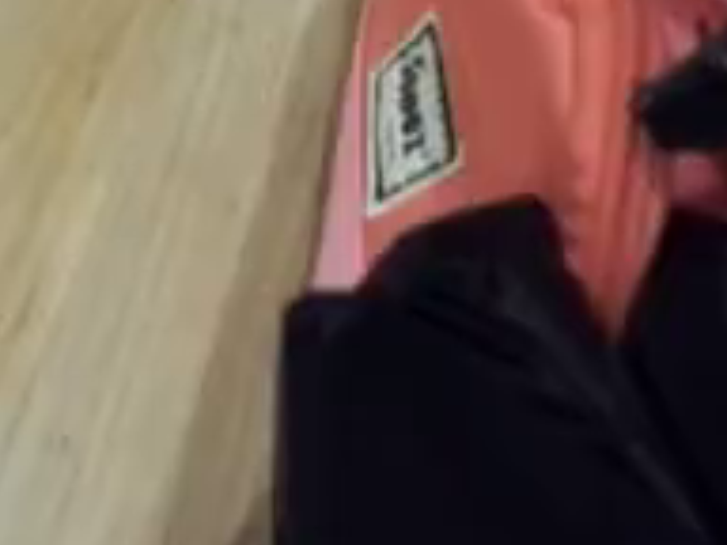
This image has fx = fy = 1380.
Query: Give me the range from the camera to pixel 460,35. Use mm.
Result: Its depth is about 215mm.
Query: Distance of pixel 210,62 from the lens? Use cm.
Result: Somewhere near 29.7cm.
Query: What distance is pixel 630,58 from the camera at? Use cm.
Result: 19.9cm, roughly.
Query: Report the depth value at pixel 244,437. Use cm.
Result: Close to 24.6cm.
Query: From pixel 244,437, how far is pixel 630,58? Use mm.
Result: 96mm
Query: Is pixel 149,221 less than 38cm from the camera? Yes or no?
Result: yes
